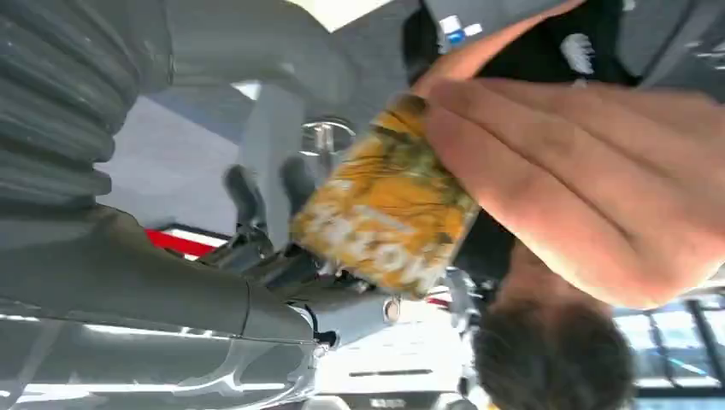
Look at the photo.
Is pixel column 384, row 93 or is pixel column 281, row 230 the farther one from the camera?
Answer:
pixel column 384, row 93
So is pixel column 268, row 195 further from the camera than 3 m, would you say?
Answer:
no
